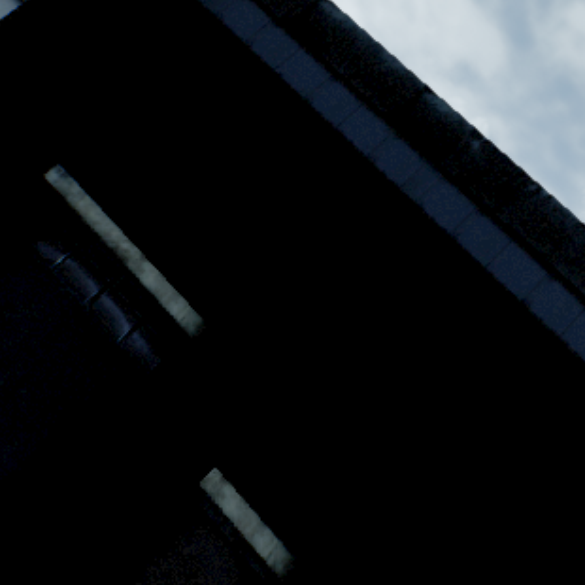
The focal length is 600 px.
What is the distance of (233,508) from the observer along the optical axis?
6.61 meters

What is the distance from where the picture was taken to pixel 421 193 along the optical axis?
5557 millimetres

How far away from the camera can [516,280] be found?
526 centimetres

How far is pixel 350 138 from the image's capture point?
5.77 m

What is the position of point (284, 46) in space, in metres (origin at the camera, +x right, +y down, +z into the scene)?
(-0.02, -2.56, 6.07)

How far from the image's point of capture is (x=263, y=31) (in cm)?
614

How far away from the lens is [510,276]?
5.28m

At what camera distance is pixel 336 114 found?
19.2 ft

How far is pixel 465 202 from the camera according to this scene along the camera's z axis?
5.48 meters

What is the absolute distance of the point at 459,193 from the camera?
18.0ft

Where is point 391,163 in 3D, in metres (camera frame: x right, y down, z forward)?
(1.02, -1.28, 5.66)
